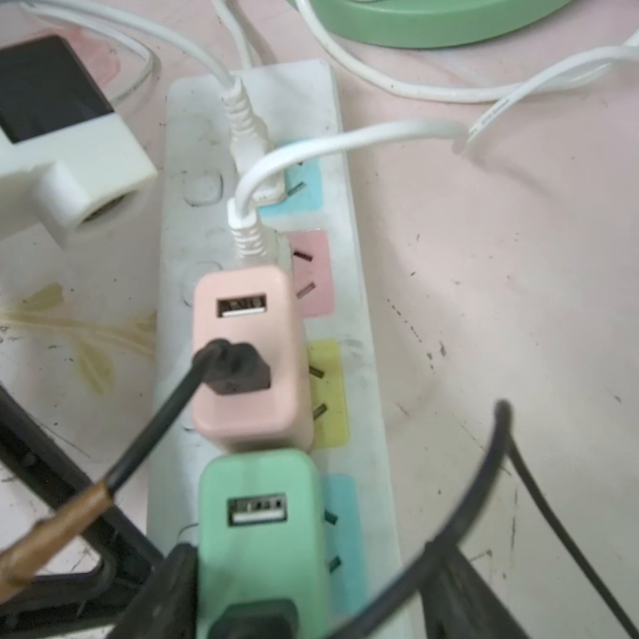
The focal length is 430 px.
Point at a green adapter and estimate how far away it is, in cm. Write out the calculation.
Pixel: (264, 579)
Edge pixels: (198, 571), (327, 571)
Span in the image = 327 − 198 = 129 px
Physical span ≈ 2.5 cm
Distance = focal length × physical span / span in the image = 430 × 2.5 / 129 = 8.3 cm
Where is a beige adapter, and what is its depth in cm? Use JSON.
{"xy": [243, 300], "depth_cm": 10.6}
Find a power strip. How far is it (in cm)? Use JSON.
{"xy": [294, 95], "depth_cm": 19.9}
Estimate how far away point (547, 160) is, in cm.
20.3
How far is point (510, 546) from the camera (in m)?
0.151
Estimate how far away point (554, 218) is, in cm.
19.3
